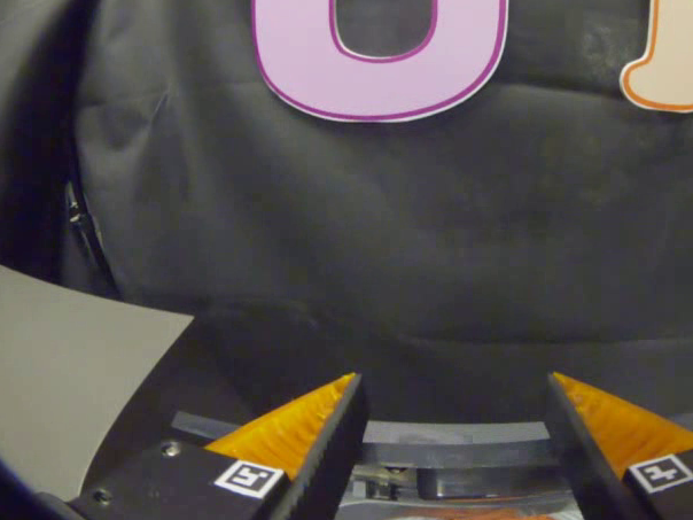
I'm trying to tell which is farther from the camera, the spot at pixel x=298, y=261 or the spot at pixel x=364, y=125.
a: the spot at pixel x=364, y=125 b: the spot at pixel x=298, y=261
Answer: b: the spot at pixel x=298, y=261
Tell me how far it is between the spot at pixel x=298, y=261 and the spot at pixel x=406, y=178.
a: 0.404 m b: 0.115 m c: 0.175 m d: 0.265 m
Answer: c: 0.175 m
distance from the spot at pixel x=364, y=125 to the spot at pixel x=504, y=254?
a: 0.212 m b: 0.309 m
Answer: a: 0.212 m
